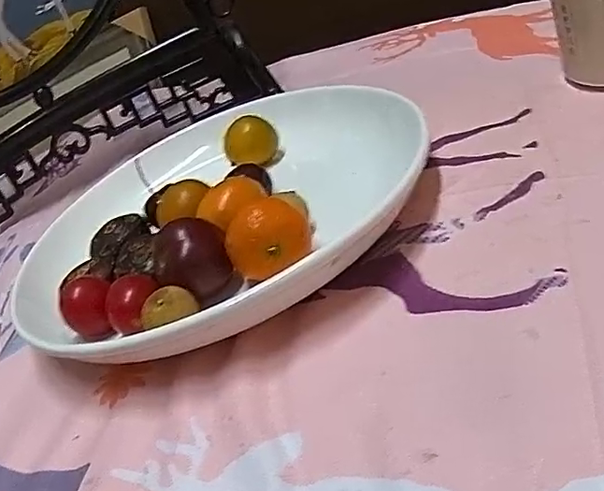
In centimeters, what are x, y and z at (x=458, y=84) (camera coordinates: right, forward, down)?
(11.5, 41.3, -12.5)

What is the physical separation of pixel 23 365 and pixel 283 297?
0.598ft

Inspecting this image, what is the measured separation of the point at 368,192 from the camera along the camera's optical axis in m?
0.31

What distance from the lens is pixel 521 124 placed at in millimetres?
329

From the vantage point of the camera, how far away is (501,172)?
0.29 m

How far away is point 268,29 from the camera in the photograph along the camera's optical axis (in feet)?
3.85

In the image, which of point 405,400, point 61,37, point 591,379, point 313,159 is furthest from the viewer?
point 61,37

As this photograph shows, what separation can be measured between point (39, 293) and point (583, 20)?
0.38 metres

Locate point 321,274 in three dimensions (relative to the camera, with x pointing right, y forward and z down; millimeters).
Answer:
(8, 232, 12)

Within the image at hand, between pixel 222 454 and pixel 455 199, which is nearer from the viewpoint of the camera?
pixel 222 454

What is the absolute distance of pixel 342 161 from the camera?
1.153 ft

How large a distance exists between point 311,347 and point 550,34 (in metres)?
0.39

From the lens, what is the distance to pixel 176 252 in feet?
0.85

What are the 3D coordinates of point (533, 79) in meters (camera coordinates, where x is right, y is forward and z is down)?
(0.163, 0.383, -0.126)

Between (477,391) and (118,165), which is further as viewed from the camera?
(118,165)

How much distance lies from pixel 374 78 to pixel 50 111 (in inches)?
11.43

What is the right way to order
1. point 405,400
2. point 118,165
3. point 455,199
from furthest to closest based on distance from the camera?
point 118,165, point 455,199, point 405,400

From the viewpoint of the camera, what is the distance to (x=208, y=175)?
1.333 feet

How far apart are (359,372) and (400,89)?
0.961ft

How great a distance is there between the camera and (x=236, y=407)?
220 millimetres

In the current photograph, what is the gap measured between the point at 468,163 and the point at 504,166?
21mm

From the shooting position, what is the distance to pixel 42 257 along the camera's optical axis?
1.152 feet

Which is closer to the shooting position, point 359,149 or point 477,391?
point 477,391
